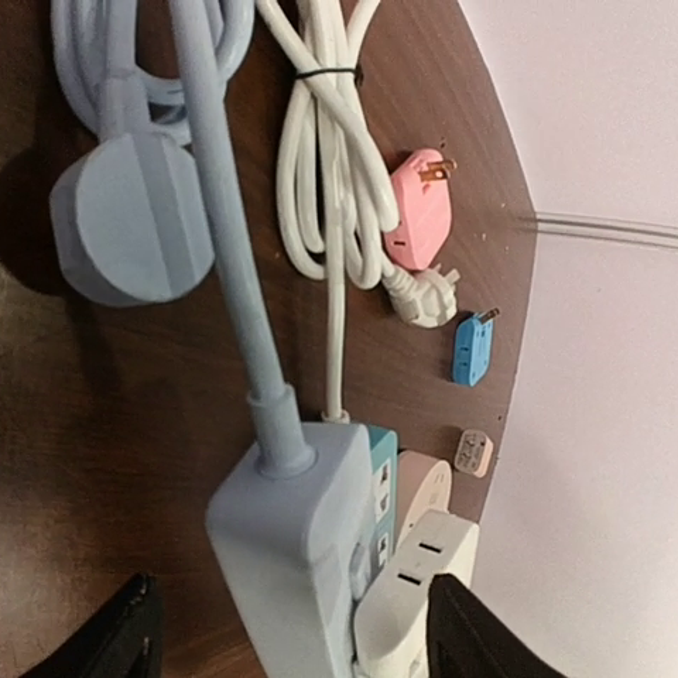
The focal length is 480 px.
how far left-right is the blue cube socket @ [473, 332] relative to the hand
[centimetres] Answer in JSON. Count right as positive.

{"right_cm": 14.4}

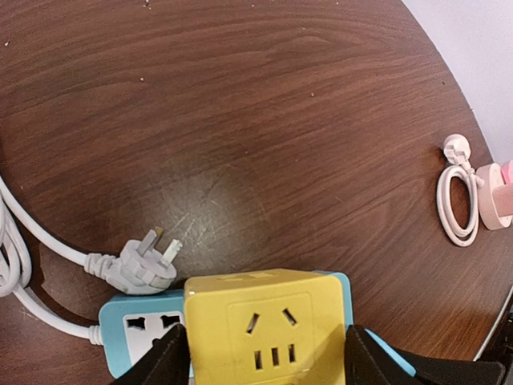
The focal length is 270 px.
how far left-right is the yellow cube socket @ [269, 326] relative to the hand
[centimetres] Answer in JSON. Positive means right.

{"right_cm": 0.1}

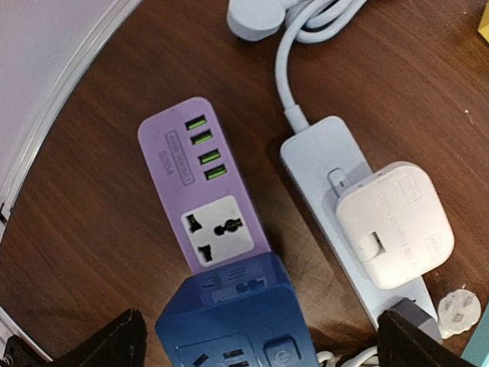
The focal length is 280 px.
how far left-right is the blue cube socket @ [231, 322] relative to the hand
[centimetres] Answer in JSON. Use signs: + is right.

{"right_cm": -1.2}

